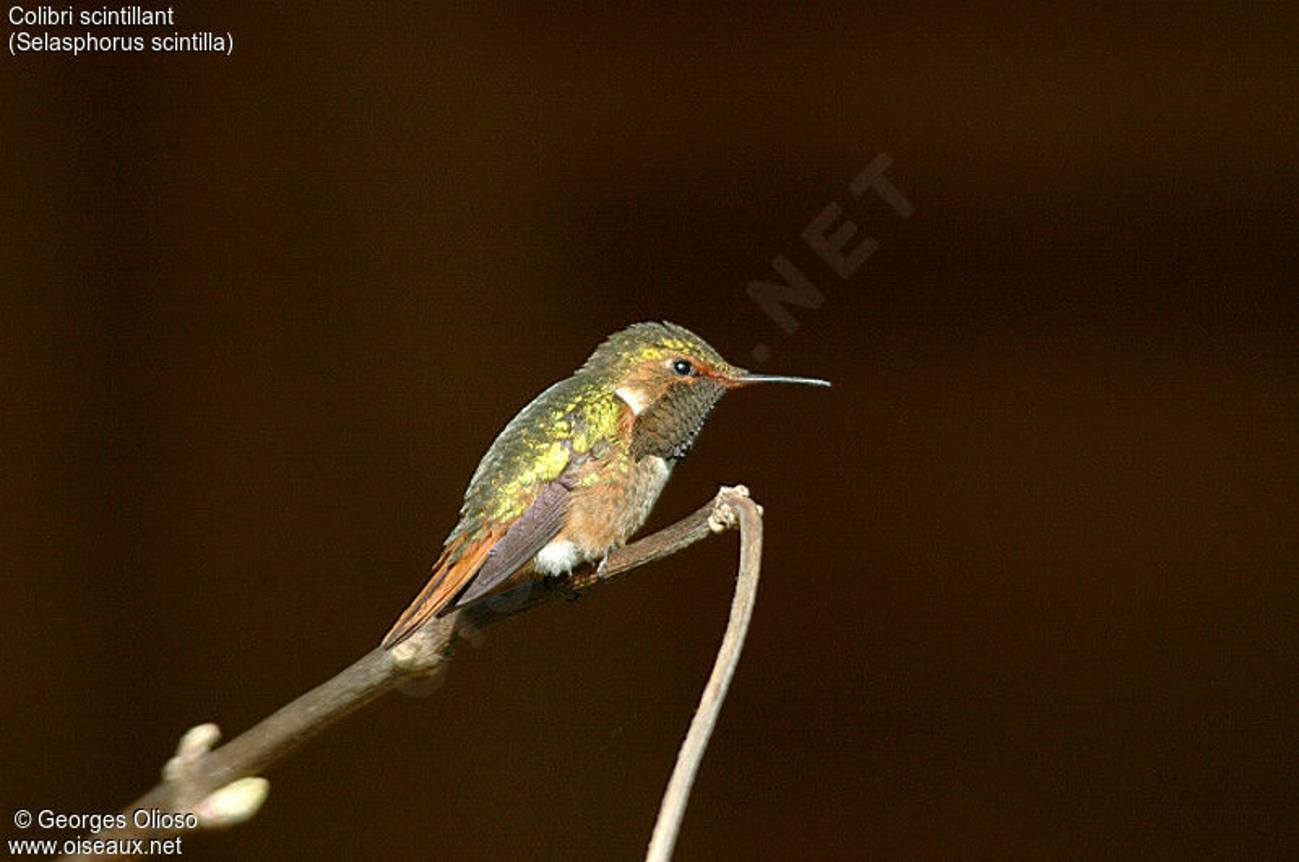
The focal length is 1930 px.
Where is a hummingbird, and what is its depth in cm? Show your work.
Pixel: (578, 468)
Opposite edges: (384, 643), (712, 348)
Span in the image = √((712 - 384)² + (643 - 348)²) = 441 px
Real span ≈ 5.6 cm
Depth = focal length × real span / span in the image = 1930 × 5.6 / 441 = 24.5 cm
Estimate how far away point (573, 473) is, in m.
0.244
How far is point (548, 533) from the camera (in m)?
0.235
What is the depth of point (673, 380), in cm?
24.8
